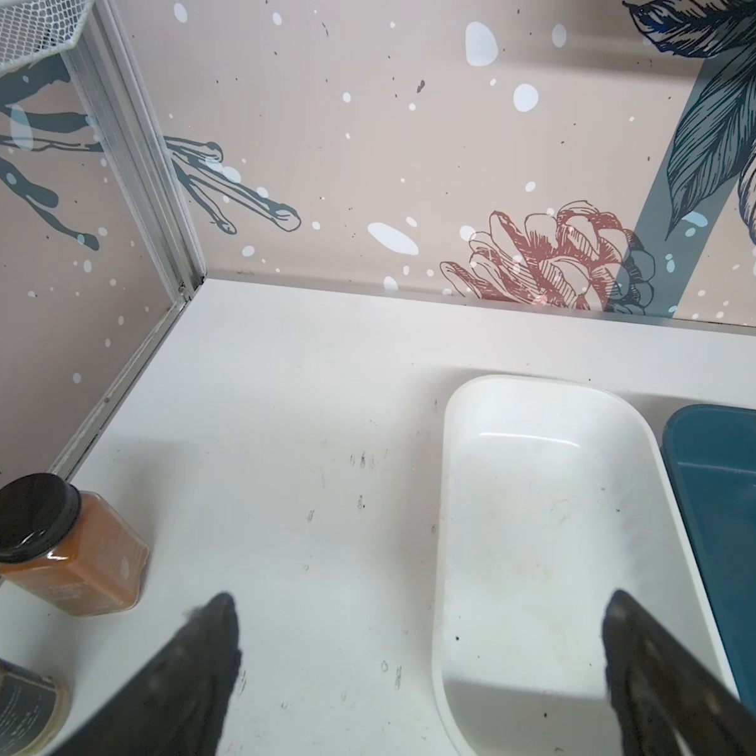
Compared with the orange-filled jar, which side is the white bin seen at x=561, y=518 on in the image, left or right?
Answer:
Right.
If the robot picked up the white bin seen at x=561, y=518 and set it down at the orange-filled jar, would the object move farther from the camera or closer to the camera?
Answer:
Closer.
